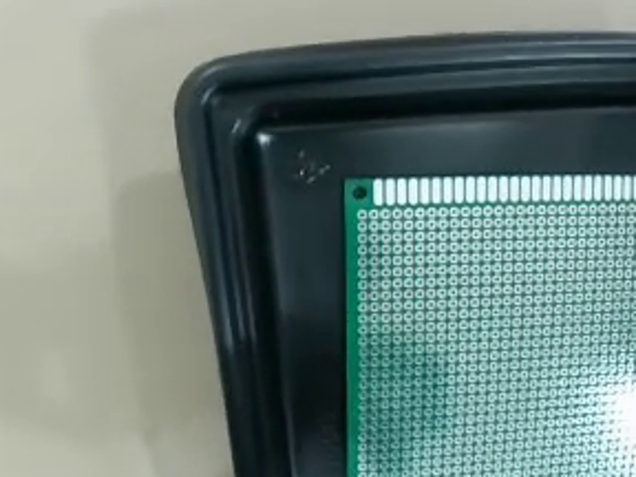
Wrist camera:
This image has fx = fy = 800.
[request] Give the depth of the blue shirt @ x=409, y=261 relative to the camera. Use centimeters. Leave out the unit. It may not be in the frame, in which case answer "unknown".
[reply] unknown
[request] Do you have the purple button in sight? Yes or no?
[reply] no
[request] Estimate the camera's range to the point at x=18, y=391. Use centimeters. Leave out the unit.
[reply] 17
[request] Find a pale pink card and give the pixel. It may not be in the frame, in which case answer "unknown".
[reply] unknown
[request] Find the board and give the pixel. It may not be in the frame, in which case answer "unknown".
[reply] x=515, y=400
